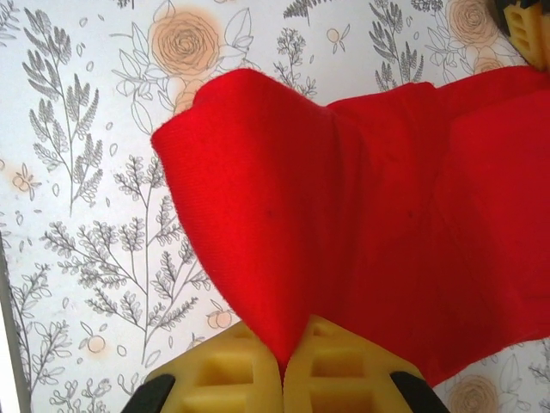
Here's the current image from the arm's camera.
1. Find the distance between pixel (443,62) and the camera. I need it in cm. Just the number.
22.2
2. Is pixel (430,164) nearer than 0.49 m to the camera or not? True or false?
True
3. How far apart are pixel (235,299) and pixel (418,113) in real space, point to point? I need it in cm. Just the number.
18.0
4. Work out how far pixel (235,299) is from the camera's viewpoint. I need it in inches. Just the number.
2.9
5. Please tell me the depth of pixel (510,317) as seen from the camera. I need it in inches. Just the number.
8.4
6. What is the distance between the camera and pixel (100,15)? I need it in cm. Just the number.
18.5
